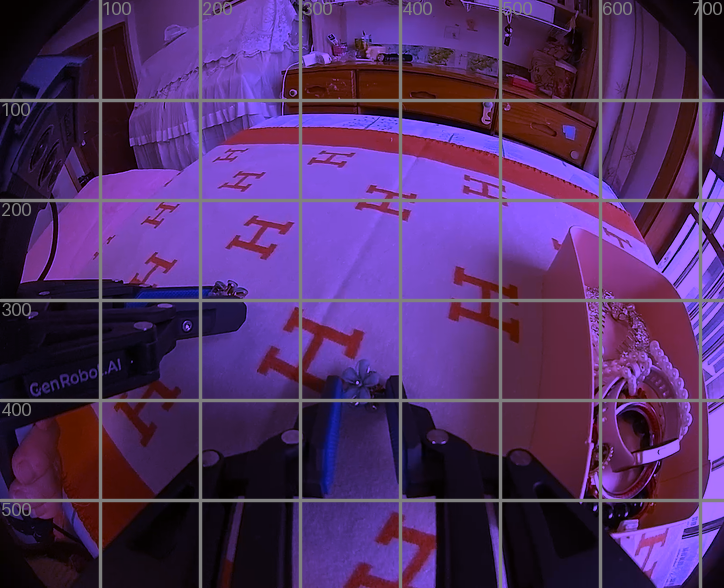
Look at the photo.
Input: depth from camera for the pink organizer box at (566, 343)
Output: 4.3 inches.
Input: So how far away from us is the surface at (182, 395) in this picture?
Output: 5.0 inches.
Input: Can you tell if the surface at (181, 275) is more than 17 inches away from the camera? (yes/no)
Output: No.
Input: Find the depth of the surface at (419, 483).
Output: 2.5 inches.
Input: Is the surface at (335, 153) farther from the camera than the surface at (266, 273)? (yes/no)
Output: Yes.
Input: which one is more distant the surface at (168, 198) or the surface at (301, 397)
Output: The surface at (168, 198).
